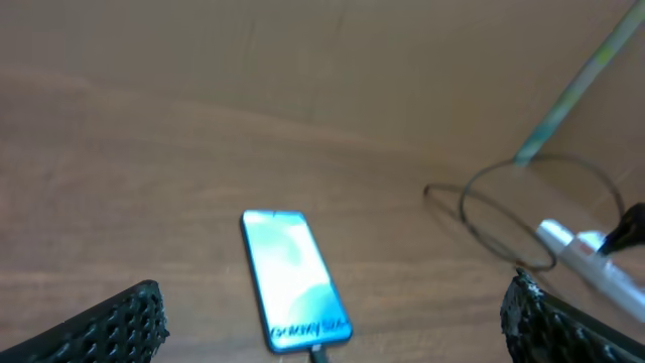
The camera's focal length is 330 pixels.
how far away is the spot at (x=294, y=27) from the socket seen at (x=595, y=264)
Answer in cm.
Estimated: 62.9 cm.
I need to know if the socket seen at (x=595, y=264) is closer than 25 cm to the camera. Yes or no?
no
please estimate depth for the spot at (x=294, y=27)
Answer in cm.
It's about 56.0 cm away.
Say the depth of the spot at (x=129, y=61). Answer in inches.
Looks like 20.0 in.
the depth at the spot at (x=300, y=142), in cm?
Depth: 57.4 cm.
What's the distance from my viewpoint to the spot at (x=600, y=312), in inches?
18.1 in, roughly.
